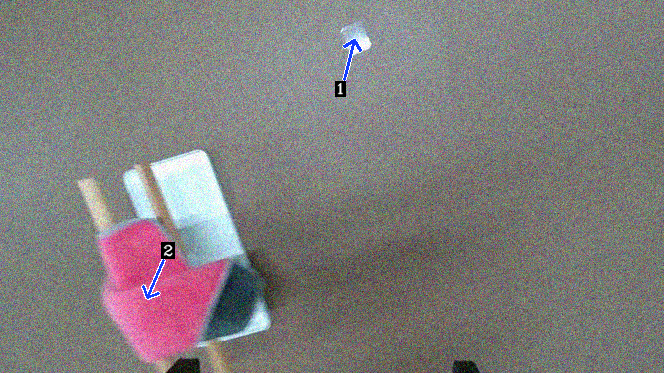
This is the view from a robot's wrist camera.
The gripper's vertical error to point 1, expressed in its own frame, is 22.4 centimeters up.
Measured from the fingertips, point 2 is 30.4 centimeters away.
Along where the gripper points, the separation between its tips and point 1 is 34.2 centimeters.
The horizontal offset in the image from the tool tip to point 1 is 0.9 centimeters to the right.
